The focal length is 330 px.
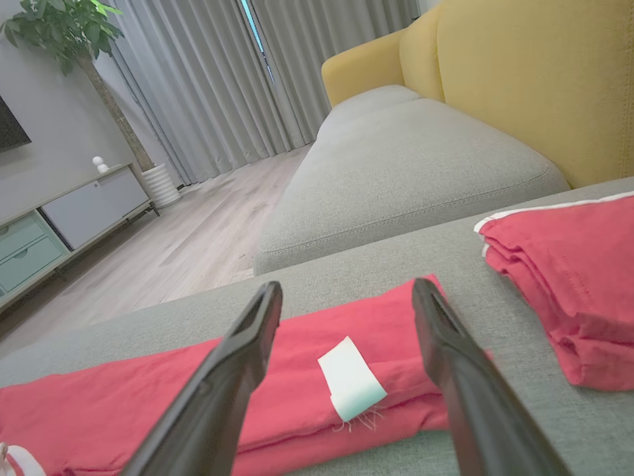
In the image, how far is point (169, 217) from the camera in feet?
9.413

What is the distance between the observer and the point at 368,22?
122.46 inches

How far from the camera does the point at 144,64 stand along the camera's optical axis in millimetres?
3521

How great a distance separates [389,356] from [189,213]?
271.7 cm

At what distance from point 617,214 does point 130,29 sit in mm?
4279

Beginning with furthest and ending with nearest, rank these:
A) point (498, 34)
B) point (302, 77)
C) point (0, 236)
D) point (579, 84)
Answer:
point (302, 77) → point (0, 236) → point (498, 34) → point (579, 84)

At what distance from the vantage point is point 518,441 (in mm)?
52

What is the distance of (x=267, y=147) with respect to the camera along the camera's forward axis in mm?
3739

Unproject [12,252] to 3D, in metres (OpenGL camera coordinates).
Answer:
(-1.661, -0.082, -1.845)

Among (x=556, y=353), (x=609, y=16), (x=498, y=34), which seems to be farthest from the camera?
(x=498, y=34)

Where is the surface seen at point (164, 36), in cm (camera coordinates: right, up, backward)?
(-148.4, 196.4, -338.9)

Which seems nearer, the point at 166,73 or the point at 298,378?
the point at 298,378

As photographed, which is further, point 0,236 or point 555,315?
point 0,236

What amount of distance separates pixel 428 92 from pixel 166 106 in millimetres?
3103

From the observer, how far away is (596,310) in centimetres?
14.5

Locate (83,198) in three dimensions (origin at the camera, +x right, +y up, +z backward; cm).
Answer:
(-158.6, 26.8, -233.4)

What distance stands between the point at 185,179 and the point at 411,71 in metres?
2.935

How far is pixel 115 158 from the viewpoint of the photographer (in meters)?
3.192

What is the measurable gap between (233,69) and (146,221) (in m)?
1.737

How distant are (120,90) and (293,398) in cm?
421.3

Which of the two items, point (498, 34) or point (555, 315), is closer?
point (555, 315)

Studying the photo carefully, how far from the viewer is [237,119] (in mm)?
3654

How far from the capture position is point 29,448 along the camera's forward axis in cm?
22.9
